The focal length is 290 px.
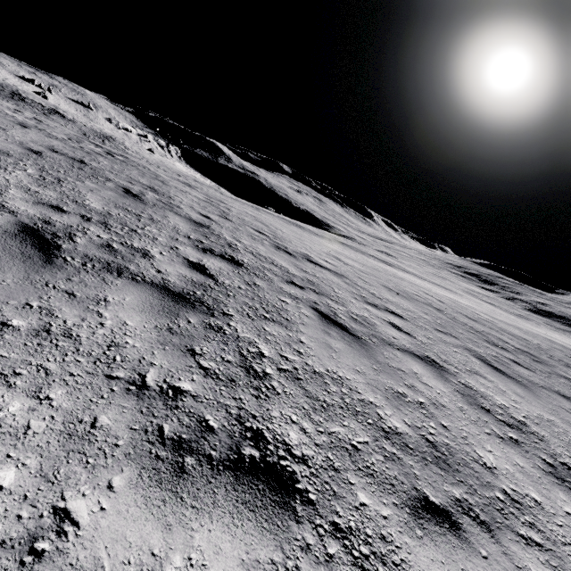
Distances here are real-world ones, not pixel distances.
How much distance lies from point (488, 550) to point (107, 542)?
2.42 metres

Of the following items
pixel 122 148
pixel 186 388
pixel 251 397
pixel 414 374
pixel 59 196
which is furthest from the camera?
pixel 122 148

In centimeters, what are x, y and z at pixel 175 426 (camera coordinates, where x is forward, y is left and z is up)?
(189, 73, -94)

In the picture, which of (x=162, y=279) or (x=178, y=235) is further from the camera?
(x=178, y=235)

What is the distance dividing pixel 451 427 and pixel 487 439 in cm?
51

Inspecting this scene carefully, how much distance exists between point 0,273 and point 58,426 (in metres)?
1.80

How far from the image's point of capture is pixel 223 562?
1.35 meters

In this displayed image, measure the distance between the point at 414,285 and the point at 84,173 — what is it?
46.2ft

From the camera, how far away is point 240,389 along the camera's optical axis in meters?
2.45

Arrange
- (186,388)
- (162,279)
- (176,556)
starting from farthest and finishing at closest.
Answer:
1. (162,279)
2. (186,388)
3. (176,556)

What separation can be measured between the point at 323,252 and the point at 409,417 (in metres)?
8.54

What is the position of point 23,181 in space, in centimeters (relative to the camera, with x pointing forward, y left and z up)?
(477, 437, 173)

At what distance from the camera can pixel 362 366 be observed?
3.74 metres

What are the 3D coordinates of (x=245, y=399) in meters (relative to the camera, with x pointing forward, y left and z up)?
(2.37, 0.33, -0.95)

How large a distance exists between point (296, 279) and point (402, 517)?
4529mm

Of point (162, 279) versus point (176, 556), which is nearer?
point (176, 556)

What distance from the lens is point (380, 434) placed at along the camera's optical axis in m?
2.65

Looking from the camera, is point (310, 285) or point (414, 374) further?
point (310, 285)

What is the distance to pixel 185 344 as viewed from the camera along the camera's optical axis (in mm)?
2691

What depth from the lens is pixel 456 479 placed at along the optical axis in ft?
8.26

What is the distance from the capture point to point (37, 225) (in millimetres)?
3611

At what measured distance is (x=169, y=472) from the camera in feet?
5.34

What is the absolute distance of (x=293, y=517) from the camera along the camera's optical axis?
5.49 ft
